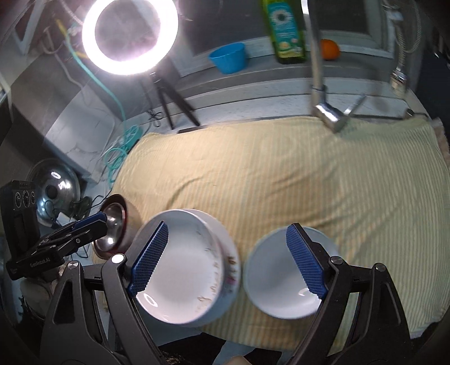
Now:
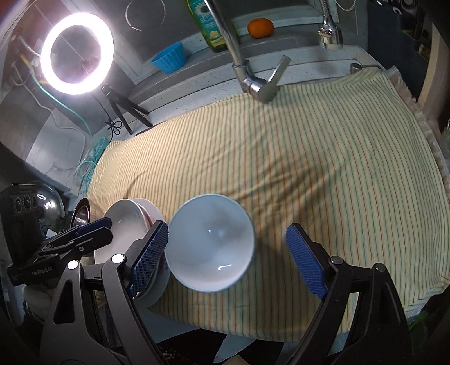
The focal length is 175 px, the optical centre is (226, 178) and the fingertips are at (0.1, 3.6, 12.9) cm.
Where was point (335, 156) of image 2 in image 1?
[391, 199]
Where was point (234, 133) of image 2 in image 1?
[307, 159]
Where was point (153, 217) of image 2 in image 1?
[216, 234]
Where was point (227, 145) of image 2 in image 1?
[300, 170]
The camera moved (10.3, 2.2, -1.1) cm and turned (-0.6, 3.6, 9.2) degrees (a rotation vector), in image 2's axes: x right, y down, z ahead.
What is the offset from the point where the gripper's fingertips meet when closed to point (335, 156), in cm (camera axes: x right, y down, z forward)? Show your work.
In image 1: (391, 199)
Lens distortion: too large to triangulate
Depth by eye ≈ 21.4 cm
Right of the camera ≈ 15.7 cm
Down from the camera ≈ -3.2 cm
Offset = (right, down, depth) - fingertips = (15.7, -3.2, 21.4) - (0.1, 3.6, 12.9) = (15.6, -6.8, 8.5) cm
Between the fingers? no
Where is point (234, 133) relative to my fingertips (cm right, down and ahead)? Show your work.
In image 1: (307, 159)
Lens distortion: too large to triangulate
Depth by eye ≈ 30.4 cm
Right of the camera ≈ 1.4 cm
Down from the camera ≈ -8.0 cm
Offset = (right, down, depth) - fingertips = (1.4, -8.0, 30.4) - (0.1, 3.6, 12.9) = (1.3, -11.6, 17.5) cm
Between the fingers? no
